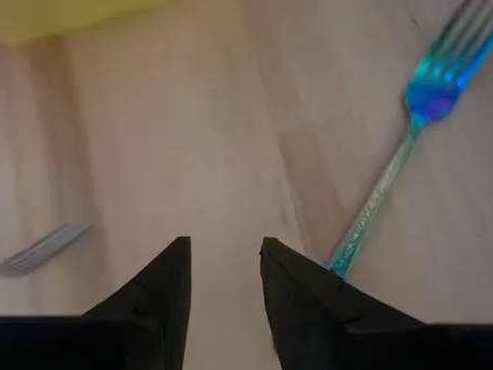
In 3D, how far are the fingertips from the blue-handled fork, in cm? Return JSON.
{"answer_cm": 18.7}
